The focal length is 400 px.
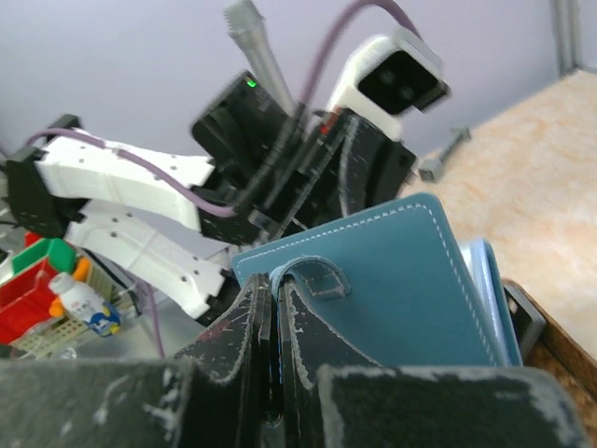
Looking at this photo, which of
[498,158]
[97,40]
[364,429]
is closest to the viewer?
[364,429]

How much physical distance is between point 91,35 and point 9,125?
0.689 ft

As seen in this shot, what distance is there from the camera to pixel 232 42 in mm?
676

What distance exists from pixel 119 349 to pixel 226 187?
22.77 inches

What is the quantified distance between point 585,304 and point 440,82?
364mm

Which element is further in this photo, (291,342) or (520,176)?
(520,176)

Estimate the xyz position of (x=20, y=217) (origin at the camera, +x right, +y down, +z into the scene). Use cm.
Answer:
(-32.0, -0.8, 45.1)

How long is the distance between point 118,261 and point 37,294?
16.55 inches

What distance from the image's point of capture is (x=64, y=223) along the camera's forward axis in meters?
0.455

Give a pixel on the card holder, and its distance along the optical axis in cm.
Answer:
(394, 289), 14.1 cm

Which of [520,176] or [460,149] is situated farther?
[460,149]

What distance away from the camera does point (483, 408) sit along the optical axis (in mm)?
32

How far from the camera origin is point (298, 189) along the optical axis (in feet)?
0.904

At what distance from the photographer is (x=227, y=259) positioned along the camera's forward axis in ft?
2.759

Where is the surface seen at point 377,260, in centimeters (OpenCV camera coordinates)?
(2.7, 1.3, 14.0)

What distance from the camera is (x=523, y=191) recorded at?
629 mm

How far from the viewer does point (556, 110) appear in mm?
735

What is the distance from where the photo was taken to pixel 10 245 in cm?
116.7
